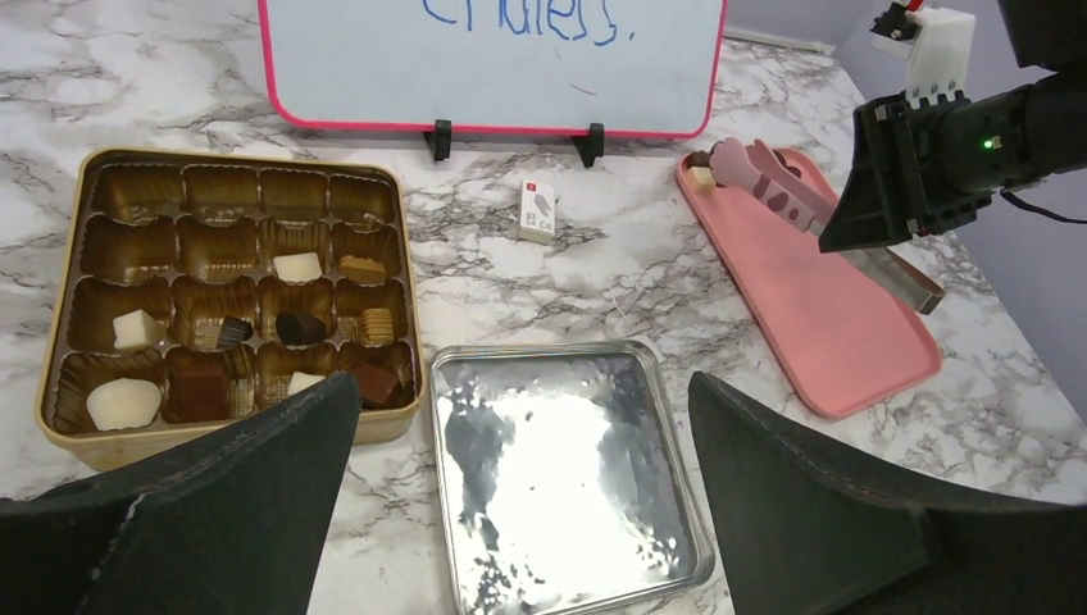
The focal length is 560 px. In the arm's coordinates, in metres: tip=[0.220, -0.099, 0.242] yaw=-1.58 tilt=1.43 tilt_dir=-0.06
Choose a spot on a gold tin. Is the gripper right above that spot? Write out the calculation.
Gold tin: pixel (186, 218)
Spot straight below the gripper: (405, 533)
Error right in the image ≈ -0.155 m
Error up in the image ≈ 0.158 m
Image right, in the arm's axes = (cos(yaw), sin(yaw)) = (cos(-1.58), sin(-1.58)) = (-0.009, -1.000)
Image up, in the arm's axes = (-sin(yaw), cos(yaw)) = (1.000, -0.009)
Move = error right × image right + error up × image up = -0.155 × (-0.009, -1.000) + 0.158 × (1.000, -0.009) = (0.159, 0.154) m
New position = tip + move = (0.220, -0.099) + (0.159, 0.154) = (0.379, 0.055) m
Length of the move = √(0.159² + 0.154²) = 0.221 m
Lined up (within 0.02 m)? 0.221 ≥ 0.02, so no
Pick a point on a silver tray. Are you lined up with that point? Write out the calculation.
Silver tray: pixel (576, 531)
Spot straight below the gripper: (405, 533)
Error right in the image ≈ 0.112 m
Error up in the image ≈ 0.008 m
Image right, in the arm's axes = (cos(yaw), sin(yaw)) = (cos(-1.58), sin(-1.58)) = (-0.009, -1.000)
Image up, in the arm's axes = (-sin(yaw), cos(yaw)) = (1.000, -0.009)
Move = error right × image right + error up × image up = 0.112 × (-0.009, -1.000) + 0.008 × (1.000, -0.009) = (0.007, -0.112) m
New position = tip + move = (0.220, -0.099) + (0.007, -0.112) = (0.227, -0.211) m
Length of the move = √(0.007² + (-0.112)²) = 0.112 m
Lined up (within 0.02 m)? 0.112 ≥ 0.02, so no
